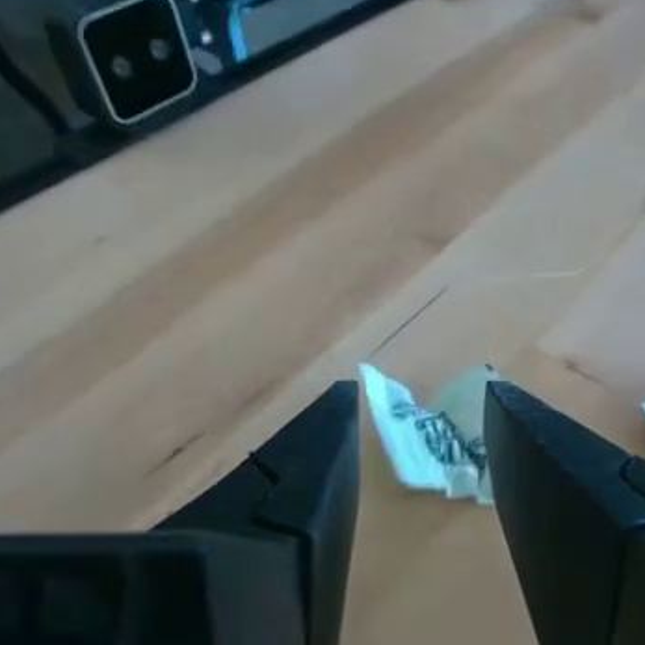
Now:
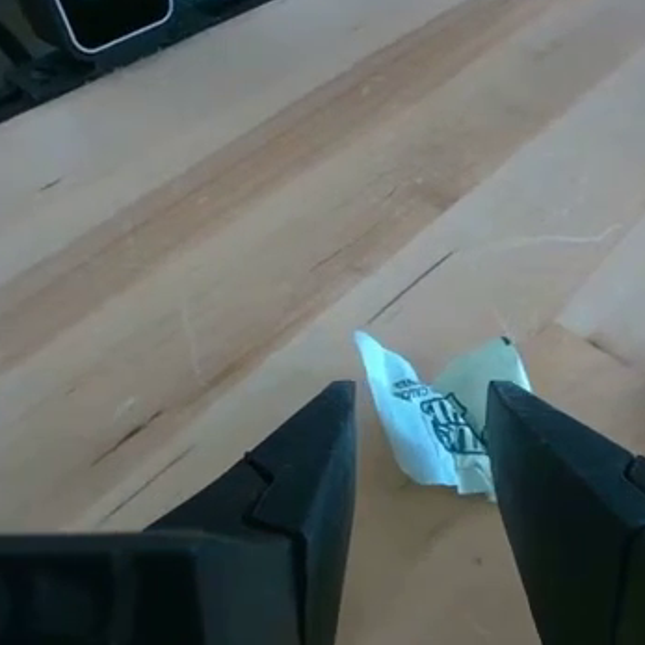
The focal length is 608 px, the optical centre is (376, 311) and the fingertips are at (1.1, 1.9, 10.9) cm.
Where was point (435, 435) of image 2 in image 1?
[428, 449]
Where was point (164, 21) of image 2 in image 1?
[189, 91]
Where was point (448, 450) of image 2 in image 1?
[439, 461]
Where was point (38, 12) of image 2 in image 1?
[79, 88]
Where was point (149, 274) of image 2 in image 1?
[184, 317]
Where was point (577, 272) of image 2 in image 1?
[556, 303]
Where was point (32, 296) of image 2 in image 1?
[85, 340]
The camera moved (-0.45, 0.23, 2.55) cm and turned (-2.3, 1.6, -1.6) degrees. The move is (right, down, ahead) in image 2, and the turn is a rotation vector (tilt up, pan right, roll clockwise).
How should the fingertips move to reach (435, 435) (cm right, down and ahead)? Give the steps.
Match in image 1: (428, 449)
Lens distortion: small
With the camera's turn undone = (428, 449) rotated by (2.3, -1.6, 1.6) degrees = (407, 424)
Shift in x = 407 - 435 = -28 px
Pixels from centre = 407 - 376 = 31 px
Depth = (focal length * move right - pixels from centre * move ahead) / shift = (608 * (-0.45) - 31 * 2.55) / (-28) = (-273.6 - 79.05) / (-28) = -352.65 / (-28) = 12.6 cm
Right of the camera = (x - centre x) * depth / focal length = (435 - 376) * 12.6 / 608 = 1.2 cm
Down from the camera = (y - centre y) * depth / focal length = (435 - 311) * 12.6 / 608 = 2.6 cm
Offset = (right, down, depth) - fingertips = (1.2, 2.6, 12.6) - (1.1, 1.9, 10.9) = (0.1, 0.7, 1.7) cm
If I closed now, would that point be between the fingertips? maybe
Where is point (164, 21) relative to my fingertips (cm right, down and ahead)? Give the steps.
Match in image 1: (189, 91)
Lens distortion: small
With the camera's turn undone = (189, 91) rotated by (2.3, -1.6, 1.6) degrees = (174, 55)
Shift in y = 55 - 21 = 34 px
Pixels from centre = 55 - 311 = -256 px
Depth = (focal length * move down - pixels from centre * move ahead) / shift = (608 * 0.23 - (-256) * 2.55) / 34 = (139.84 - (-652.8)) / 34 = 792.64 / 34 = 23.3 cm
Right of the camera = (x - centre x) * depth / focal length = (164 - 376) * 23.3 / 608 = -8.1 cm
Down from the camera = (y - centre y) * depth / focal length = (21 - 311) * 23.3 / 608 = -11.1 cm
Offset = (right, down, depth) - fingertips = (-8.1, -11.1, 23.3) - (1.1, 1.9, 10.9) = (-9.2, -13.0, 12.4) cm
If I closed now, would that point be between the fingertips? no
